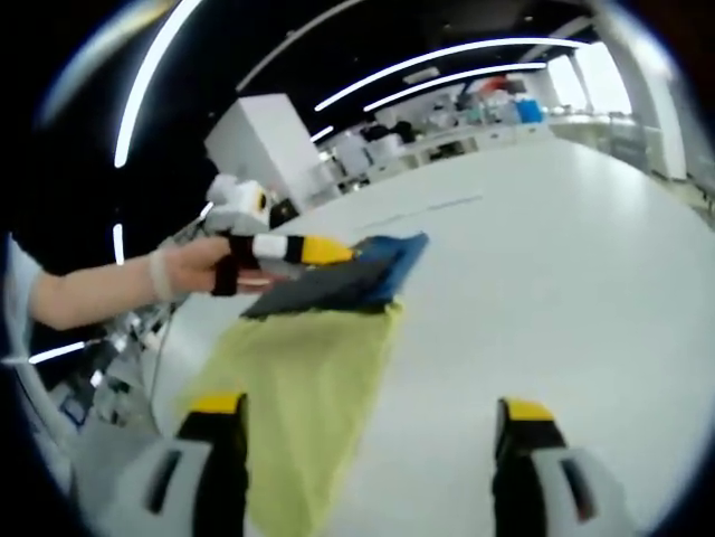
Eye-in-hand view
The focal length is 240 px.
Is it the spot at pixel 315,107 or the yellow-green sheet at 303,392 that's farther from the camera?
the spot at pixel 315,107

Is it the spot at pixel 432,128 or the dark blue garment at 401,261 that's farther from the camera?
the spot at pixel 432,128

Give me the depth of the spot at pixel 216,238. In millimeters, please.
218 mm

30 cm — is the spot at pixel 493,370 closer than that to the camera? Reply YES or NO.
YES

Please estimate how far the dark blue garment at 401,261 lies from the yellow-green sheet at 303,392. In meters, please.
0.191 m

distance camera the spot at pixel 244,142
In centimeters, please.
226.0 cm

